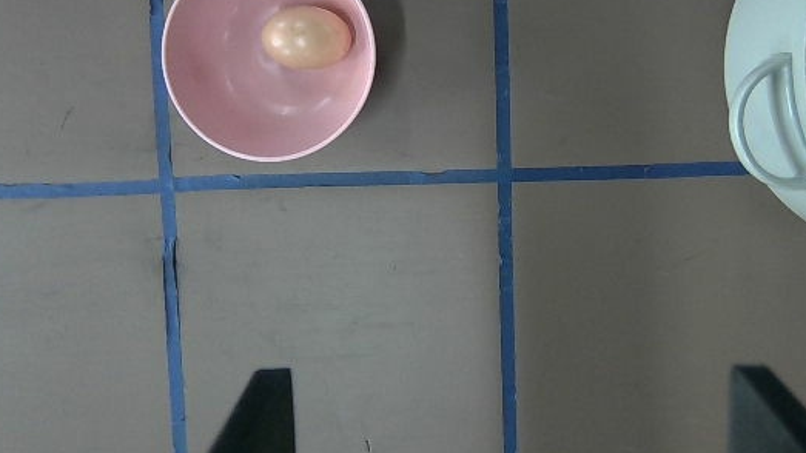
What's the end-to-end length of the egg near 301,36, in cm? 5.8 cm
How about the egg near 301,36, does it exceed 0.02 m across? yep
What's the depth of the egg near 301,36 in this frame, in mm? 460 mm
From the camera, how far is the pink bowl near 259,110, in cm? 49.4 cm
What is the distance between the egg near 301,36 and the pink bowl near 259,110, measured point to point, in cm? 6.8 cm
